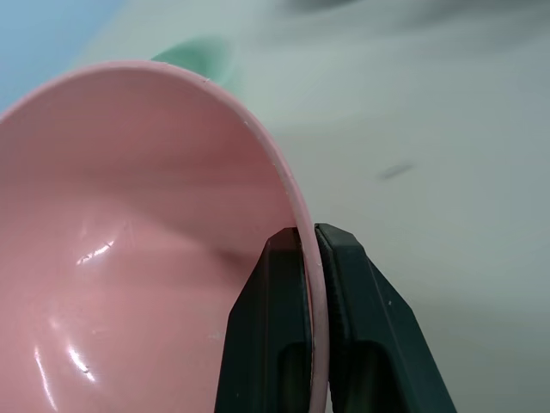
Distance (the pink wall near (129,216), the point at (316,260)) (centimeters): 10
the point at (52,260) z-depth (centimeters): 14
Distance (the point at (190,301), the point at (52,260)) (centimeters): 6
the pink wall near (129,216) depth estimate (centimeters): 14
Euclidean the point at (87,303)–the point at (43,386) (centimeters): 3
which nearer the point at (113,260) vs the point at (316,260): point at (316,260)
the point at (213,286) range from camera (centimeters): 13
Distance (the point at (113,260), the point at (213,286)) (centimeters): 5
